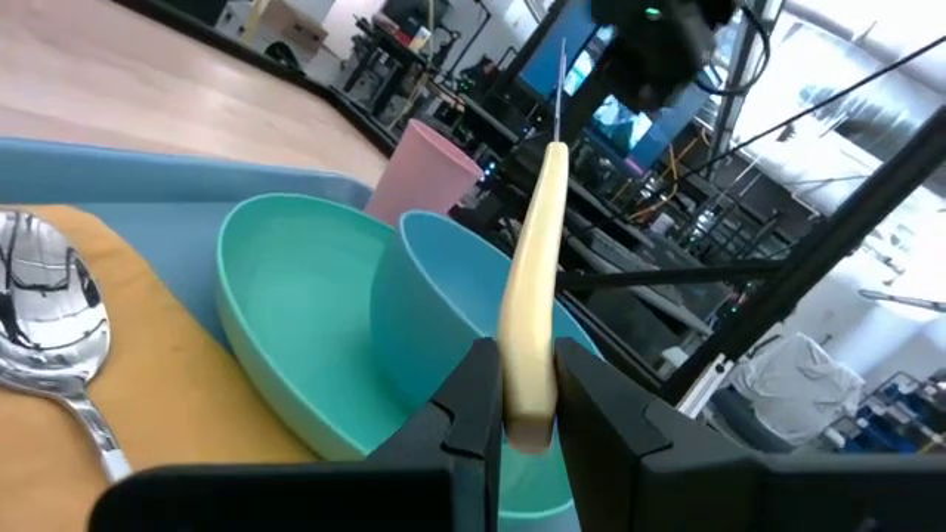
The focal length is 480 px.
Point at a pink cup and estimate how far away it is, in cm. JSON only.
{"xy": [429, 169], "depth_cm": 39.3}
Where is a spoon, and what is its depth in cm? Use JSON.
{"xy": [43, 325], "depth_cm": 14.6}
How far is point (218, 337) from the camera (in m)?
0.218
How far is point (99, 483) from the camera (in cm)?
13.1
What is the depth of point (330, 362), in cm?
24.9
